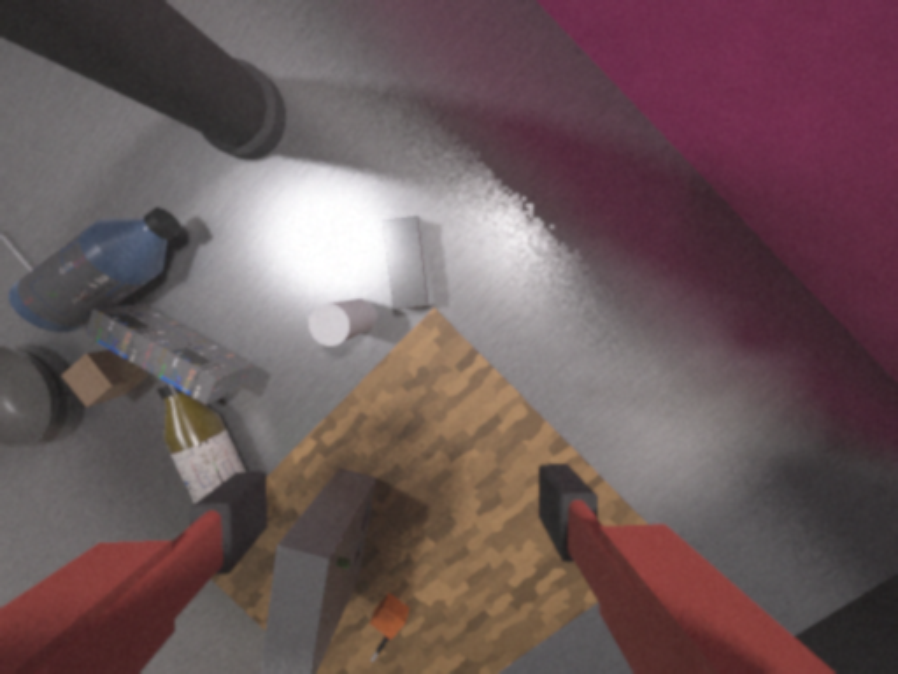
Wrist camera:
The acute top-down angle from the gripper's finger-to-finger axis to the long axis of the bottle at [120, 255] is 30 deg.
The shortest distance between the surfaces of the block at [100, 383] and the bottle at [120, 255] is 1.3 inches.
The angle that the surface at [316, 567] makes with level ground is 1 deg.
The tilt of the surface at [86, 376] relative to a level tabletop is 0 deg.
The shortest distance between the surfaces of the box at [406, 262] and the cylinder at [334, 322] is 1.2 inches.
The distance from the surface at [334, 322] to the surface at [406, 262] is 3.6 inches.
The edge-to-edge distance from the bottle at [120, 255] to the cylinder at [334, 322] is 7.2 inches.
